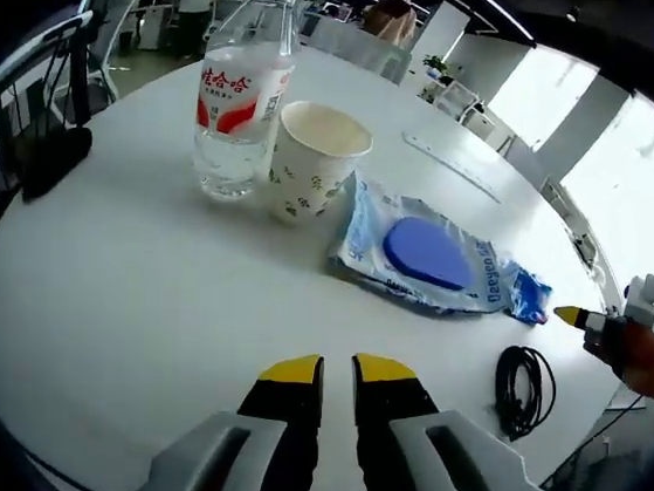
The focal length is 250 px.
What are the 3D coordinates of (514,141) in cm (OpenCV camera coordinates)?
(113.4, -64.4, 108.7)

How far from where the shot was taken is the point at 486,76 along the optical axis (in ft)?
10.517

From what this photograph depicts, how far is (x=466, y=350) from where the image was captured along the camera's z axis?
0.187 metres

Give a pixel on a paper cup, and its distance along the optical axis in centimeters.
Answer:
[318, 163], 13.9 centimeters

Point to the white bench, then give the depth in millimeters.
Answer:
[132,295], 117 millimeters

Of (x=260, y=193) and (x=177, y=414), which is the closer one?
(x=177, y=414)

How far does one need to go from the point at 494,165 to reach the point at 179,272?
35.26 inches

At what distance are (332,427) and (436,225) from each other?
226mm

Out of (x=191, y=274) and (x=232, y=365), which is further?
(x=191, y=274)

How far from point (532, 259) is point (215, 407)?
566mm

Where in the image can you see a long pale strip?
[448, 163]

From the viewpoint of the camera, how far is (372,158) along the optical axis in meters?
0.315

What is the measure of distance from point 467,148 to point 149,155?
75.9cm

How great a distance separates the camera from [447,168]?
0.424 meters

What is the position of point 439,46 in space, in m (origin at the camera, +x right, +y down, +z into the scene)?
(2.325, -4.263, 3.566)

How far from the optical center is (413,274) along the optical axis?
0.678 feet

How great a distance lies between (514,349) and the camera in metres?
0.202

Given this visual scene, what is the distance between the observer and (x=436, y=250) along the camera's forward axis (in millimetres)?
232

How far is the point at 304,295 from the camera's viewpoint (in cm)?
16.6

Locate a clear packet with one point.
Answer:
[431, 256]

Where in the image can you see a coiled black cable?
(524, 391)

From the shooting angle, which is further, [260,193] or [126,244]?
[260,193]
